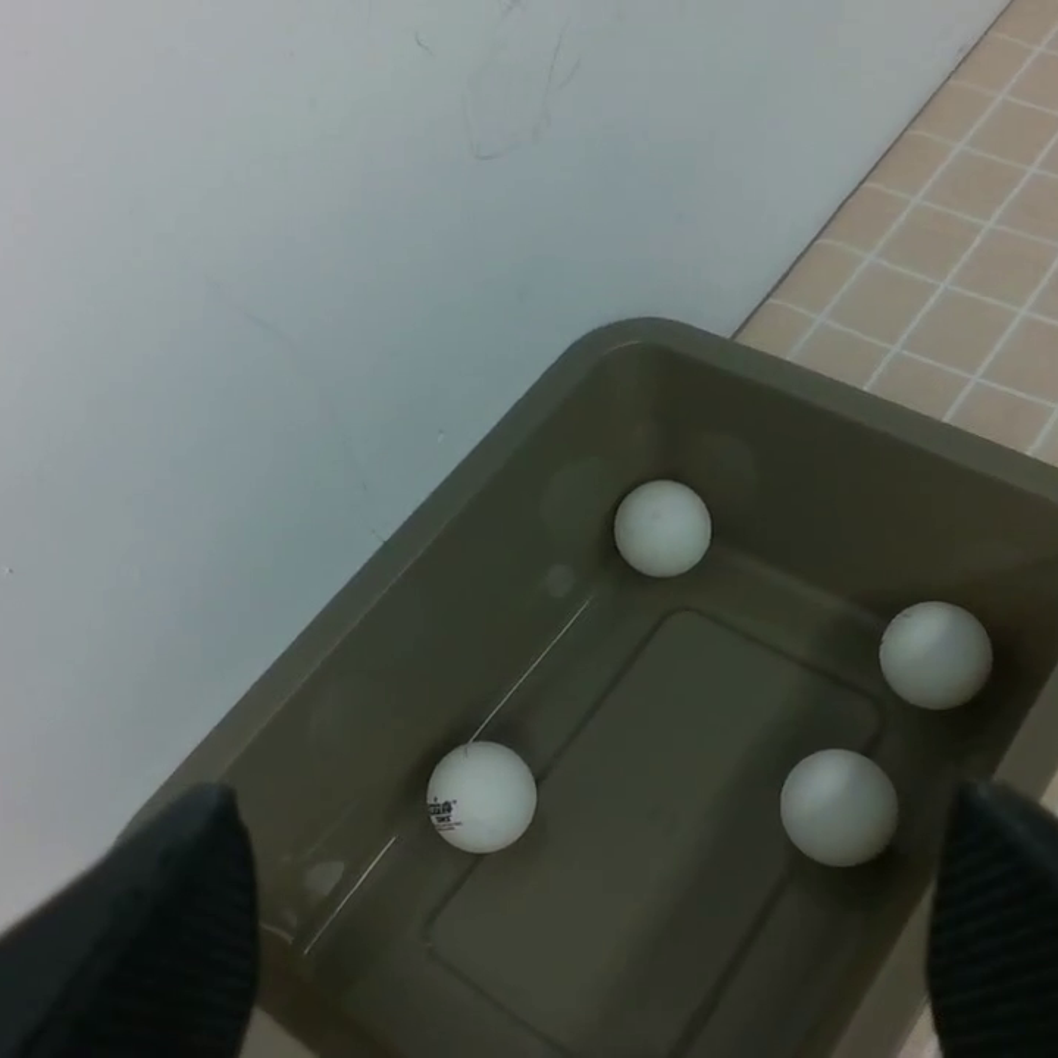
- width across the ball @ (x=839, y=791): 39 mm.
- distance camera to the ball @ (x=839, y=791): 452 mm.
